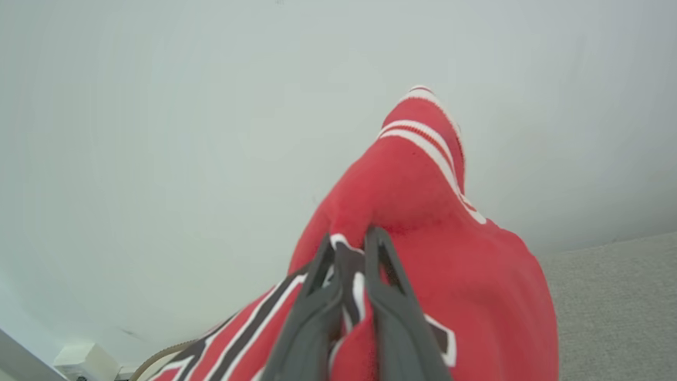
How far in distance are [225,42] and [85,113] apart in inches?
7.04

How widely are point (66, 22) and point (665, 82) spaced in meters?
0.573

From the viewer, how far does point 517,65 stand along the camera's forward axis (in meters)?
0.347

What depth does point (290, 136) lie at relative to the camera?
399mm

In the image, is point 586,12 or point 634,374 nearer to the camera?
point 634,374

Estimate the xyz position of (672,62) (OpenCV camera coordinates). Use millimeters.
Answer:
(307, -119, 332)

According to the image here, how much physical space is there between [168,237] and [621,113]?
20.43 inches

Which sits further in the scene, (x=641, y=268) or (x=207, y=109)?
(x=207, y=109)

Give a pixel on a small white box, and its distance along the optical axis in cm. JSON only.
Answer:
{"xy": [85, 364], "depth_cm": 59.4}

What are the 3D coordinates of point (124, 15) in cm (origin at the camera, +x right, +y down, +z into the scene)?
(-20.1, -16.4, 35.5)

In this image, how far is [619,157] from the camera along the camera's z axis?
378mm

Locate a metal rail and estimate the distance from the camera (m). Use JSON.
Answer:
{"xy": [10, 357], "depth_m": 0.592}

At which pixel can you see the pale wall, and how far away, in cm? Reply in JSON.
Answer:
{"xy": [164, 90], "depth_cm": 38.6}

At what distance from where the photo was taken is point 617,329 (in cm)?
25.0

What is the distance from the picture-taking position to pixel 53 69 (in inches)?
15.13

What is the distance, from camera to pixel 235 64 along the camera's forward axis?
370 millimetres

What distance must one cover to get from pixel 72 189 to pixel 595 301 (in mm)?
550

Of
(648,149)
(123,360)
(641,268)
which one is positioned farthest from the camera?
(123,360)

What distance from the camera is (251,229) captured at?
457 millimetres

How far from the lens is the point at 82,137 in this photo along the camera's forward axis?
1.370 feet

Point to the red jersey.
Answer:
[473,275]
